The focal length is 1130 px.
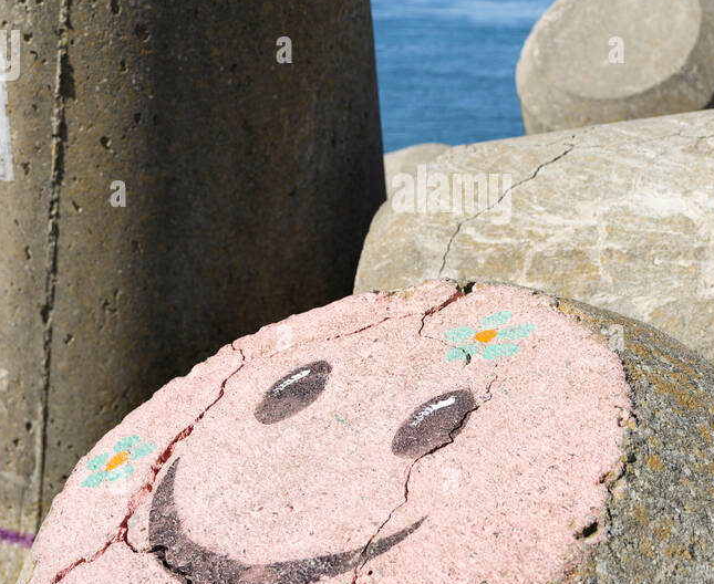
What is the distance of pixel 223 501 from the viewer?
1.90 metres

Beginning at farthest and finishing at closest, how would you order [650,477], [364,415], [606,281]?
[606,281], [364,415], [650,477]

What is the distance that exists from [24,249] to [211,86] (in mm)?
580

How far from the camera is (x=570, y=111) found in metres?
4.84

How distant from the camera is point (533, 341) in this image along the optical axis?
6.34 ft

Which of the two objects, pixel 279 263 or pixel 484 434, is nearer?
pixel 484 434

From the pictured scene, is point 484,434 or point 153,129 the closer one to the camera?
point 484,434

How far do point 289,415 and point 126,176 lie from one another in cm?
91

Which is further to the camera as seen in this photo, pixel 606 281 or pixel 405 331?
pixel 606 281

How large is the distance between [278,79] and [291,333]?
28.7 inches

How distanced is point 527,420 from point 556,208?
111cm

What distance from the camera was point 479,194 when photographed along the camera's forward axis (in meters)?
2.86

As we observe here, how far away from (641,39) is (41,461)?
125 inches

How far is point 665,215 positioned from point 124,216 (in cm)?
127

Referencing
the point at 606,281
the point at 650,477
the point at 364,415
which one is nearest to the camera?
the point at 650,477

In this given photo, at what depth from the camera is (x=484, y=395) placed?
184 centimetres

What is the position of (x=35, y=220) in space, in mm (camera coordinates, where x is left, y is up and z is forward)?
(741, 167, 2700)

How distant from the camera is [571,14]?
199 inches

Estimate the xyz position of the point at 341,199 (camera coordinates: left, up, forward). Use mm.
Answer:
(40, 248, 3042)

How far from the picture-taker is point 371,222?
3.07 meters

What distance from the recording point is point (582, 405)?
171 centimetres

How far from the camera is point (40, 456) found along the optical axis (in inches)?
114

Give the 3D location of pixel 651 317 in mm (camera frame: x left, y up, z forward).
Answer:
(-653, -58, 2478)
